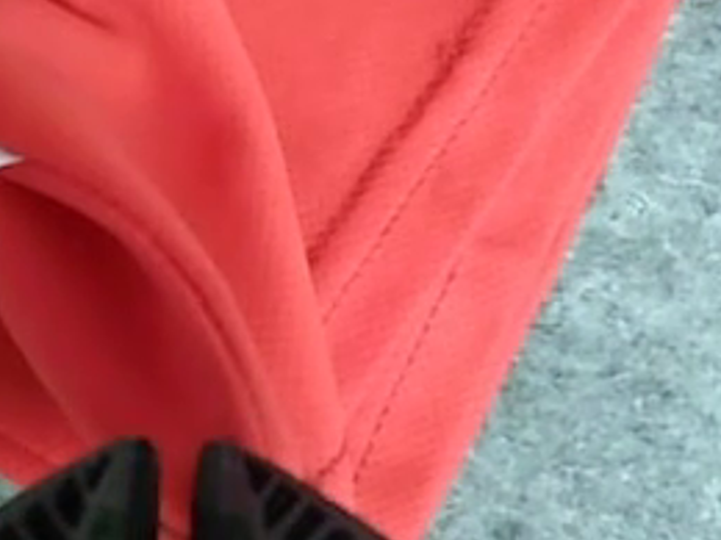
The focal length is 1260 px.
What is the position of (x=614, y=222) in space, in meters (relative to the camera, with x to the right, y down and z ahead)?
(0.040, -0.007, 0.201)

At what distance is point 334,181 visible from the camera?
0.561ft

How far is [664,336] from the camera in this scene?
0.653 ft

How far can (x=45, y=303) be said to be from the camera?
0.147 m

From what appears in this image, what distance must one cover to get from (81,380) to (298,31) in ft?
0.192

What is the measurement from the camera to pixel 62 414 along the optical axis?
15.4cm

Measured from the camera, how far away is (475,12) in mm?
186

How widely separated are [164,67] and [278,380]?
0.041 m

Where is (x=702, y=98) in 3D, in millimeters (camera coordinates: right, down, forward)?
(55, -28, 207)

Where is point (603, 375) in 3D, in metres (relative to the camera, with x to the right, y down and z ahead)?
(0.037, 0.016, 0.196)

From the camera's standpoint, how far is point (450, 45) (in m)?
0.182

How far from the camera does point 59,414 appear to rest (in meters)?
0.154

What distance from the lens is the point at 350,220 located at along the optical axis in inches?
6.67

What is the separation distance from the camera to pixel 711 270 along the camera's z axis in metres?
0.202
